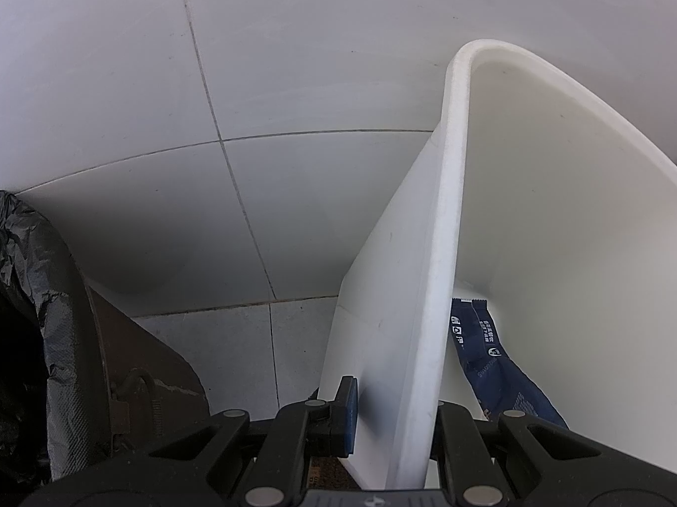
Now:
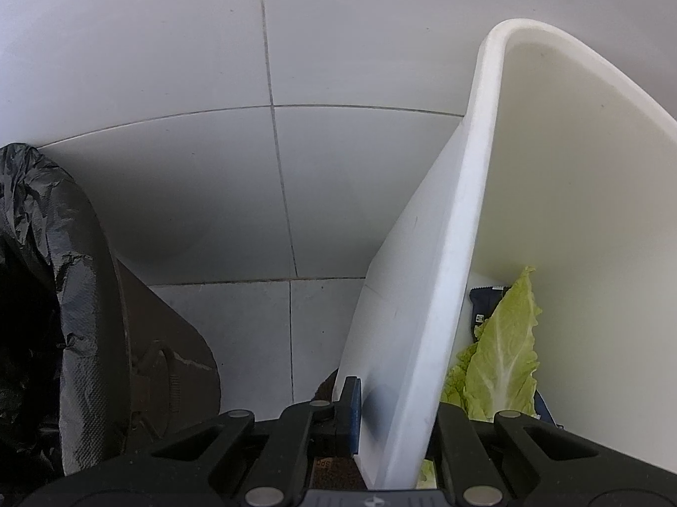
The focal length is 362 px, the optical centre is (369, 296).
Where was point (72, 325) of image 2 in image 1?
[53, 357]
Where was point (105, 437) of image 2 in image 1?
[88, 457]
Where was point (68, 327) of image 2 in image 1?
[50, 359]
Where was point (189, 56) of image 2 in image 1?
[140, 102]
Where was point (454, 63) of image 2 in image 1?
[386, 80]
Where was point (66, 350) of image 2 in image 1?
[50, 380]
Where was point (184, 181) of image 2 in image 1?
[153, 217]
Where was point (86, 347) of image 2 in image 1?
[67, 376]
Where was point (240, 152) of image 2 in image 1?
[200, 185]
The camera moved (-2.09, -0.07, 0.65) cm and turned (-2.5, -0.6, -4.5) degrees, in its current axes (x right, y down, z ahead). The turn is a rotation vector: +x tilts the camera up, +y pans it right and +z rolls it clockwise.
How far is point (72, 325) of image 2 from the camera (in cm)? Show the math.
Match in image 1: (53, 357)
Lens distortion: too large to triangulate
Depth by eye ≈ 10.7 cm
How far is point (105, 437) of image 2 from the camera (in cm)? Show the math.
Match in image 1: (88, 457)
Lens distortion: too large to triangulate
Depth by eye ≈ 10.7 cm
